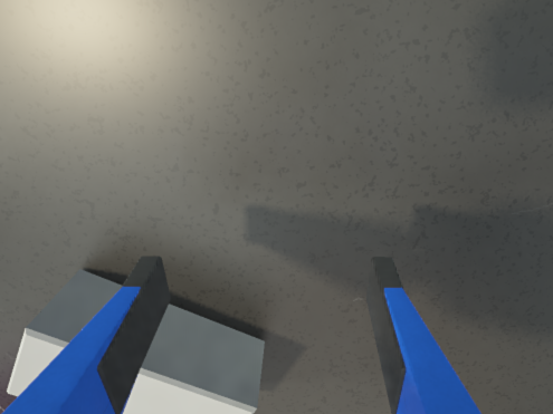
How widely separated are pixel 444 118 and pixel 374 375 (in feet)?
0.452

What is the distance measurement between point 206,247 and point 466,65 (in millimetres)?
125

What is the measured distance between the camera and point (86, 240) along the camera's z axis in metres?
0.161

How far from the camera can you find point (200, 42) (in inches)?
4.82

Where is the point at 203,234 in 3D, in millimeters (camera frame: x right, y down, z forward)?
(-31, 12, 157)

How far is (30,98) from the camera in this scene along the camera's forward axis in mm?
135

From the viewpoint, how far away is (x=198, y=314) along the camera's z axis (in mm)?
177

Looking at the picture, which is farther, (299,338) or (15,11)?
(299,338)

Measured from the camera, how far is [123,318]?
0.291 feet

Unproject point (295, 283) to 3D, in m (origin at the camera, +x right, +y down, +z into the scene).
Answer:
(0.009, 0.036, 0.166)

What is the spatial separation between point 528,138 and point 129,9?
0.495 ft

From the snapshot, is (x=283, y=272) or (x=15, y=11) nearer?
(x=15, y=11)

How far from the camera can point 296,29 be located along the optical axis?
4.67 inches

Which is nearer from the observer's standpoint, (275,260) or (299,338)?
(275,260)

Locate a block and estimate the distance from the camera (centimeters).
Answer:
(177, 373), 14.7 centimeters

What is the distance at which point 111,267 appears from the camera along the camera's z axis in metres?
0.167

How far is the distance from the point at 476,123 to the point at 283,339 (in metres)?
0.133

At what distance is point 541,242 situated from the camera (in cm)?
14.9
